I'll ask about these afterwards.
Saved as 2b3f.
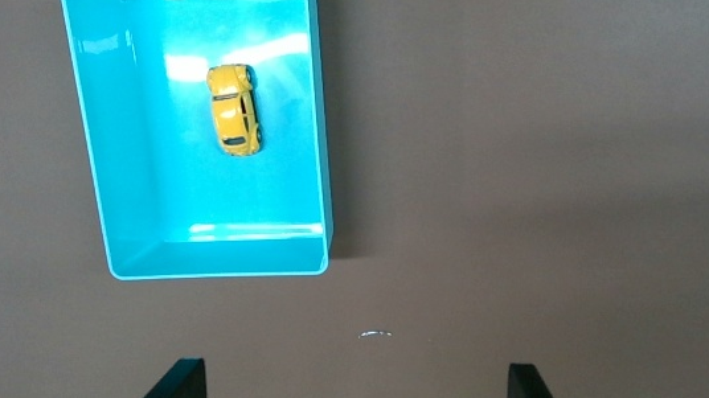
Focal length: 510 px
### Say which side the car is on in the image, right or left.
left

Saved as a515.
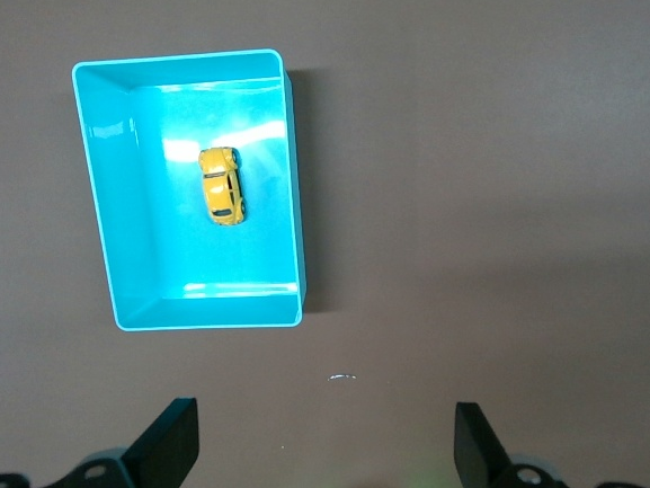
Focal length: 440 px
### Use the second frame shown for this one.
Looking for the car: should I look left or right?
left

